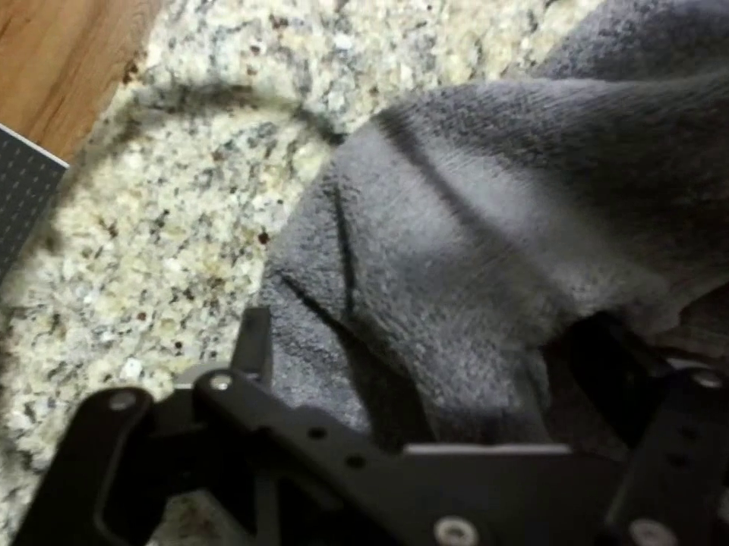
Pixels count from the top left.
[INFO] pixel (7,362) camera depth: 233 mm
[INFO] measured depth of pixel (686,377): 124 mm
[INFO] pixel (182,40)-pixel (668,506) closer to camera: pixel (668,506)
